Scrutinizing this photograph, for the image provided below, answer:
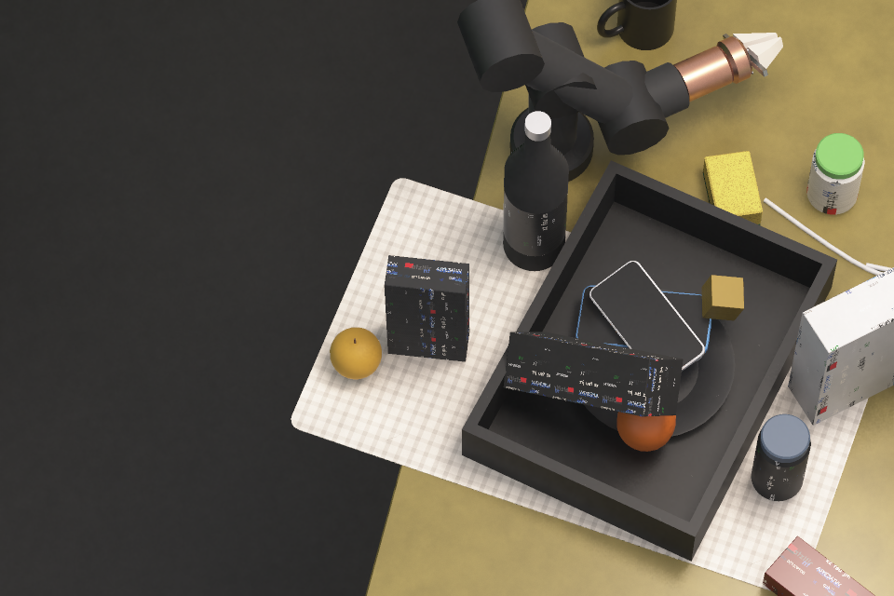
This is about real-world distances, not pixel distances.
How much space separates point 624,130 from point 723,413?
0.357 m

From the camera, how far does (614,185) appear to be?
13.439 feet

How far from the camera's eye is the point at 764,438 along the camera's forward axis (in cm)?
386.2

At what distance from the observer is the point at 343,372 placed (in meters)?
4.005

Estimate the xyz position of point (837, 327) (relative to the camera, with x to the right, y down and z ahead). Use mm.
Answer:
(445, 33, 3839)

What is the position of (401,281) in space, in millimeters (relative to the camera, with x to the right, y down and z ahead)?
(-52, -19, 3889)

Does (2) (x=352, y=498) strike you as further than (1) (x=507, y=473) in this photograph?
Yes

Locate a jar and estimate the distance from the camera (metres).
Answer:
[835,173], 4.041 metres

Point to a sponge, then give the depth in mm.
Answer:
[733, 184], 4108 mm

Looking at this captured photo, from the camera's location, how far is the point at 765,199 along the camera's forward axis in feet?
13.572

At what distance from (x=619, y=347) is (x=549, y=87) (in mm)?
317

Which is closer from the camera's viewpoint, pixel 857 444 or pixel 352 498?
pixel 857 444

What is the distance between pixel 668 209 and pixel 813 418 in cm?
31.6

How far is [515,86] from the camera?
391.7cm

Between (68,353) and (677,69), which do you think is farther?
(68,353)

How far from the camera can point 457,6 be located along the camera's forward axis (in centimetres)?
519.2

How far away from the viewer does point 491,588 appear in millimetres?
3919

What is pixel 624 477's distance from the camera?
156.51 inches

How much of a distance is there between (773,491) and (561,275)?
0.363 m
